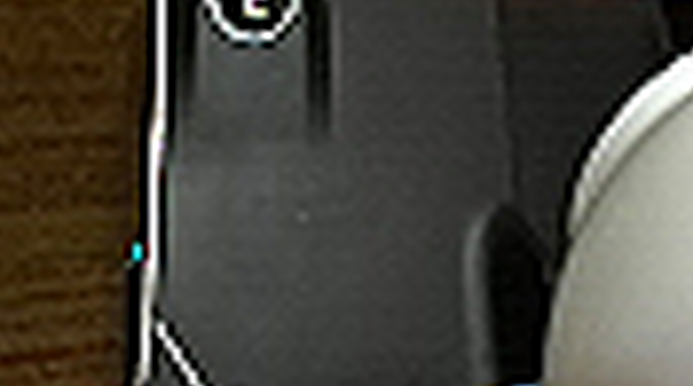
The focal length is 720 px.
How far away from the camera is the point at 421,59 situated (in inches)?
18.83

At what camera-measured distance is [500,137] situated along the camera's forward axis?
0.473 metres

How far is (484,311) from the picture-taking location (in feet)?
1.447

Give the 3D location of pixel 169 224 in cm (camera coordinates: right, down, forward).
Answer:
(-9.9, 1.7, 42.8)

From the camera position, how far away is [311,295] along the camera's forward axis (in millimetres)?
429

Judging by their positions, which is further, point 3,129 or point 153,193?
point 3,129

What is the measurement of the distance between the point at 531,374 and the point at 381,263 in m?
0.114

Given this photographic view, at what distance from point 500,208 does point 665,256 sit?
0.345 m

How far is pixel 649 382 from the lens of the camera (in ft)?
0.389

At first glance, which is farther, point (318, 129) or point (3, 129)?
point (3, 129)

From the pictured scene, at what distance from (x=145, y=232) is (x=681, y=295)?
374mm

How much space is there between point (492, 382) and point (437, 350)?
4.0cm

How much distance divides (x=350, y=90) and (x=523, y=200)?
14.6 centimetres

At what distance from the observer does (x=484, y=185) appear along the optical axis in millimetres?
463

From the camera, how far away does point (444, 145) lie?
1.526ft

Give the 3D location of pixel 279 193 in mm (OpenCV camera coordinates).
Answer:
(-39, 0, 441)

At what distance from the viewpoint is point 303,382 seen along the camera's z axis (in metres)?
0.416

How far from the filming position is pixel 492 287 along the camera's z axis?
44.4cm

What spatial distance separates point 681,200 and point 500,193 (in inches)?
13.54

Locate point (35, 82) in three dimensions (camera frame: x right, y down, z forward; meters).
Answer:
(-0.231, -0.084, 0.574)
